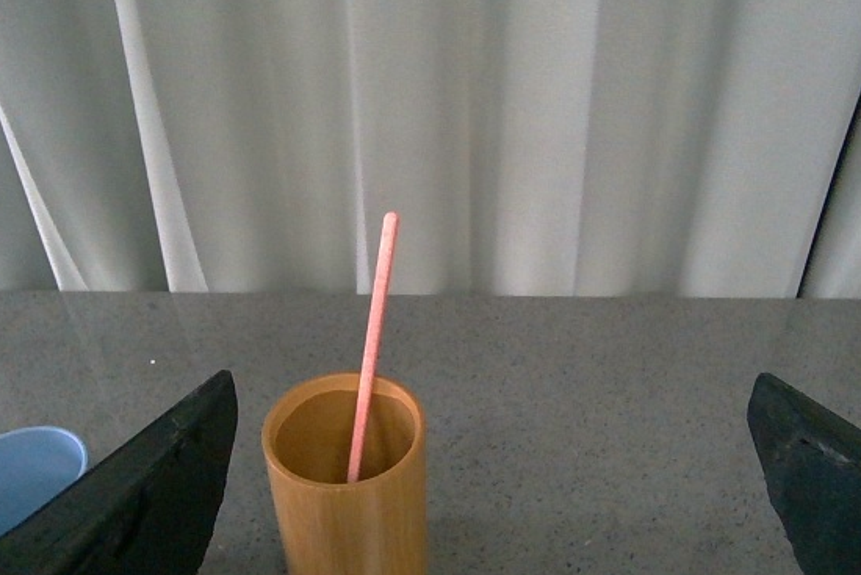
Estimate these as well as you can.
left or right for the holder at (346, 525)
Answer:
Left!
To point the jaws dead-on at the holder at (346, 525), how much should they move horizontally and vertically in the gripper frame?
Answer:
It's 5 centimetres left and 19 centimetres down in the gripper's frame.
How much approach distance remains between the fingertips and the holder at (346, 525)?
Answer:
Around 11 centimetres to go.
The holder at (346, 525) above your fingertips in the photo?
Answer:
No.
